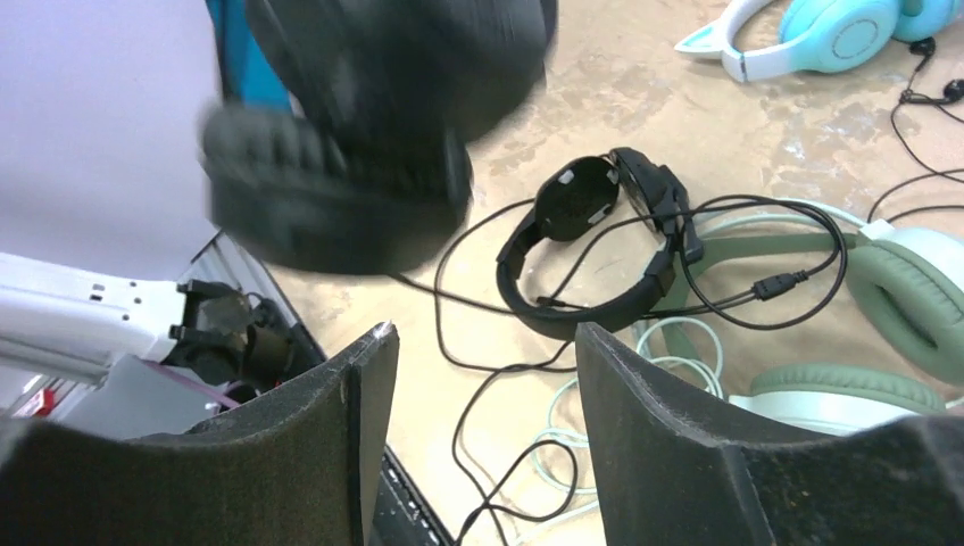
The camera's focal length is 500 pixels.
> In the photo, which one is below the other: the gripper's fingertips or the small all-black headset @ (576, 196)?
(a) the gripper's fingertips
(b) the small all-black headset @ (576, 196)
a
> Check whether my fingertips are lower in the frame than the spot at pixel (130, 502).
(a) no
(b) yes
a
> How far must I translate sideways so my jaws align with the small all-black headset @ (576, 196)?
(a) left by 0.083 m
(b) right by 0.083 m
b
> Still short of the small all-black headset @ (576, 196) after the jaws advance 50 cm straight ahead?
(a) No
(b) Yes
a
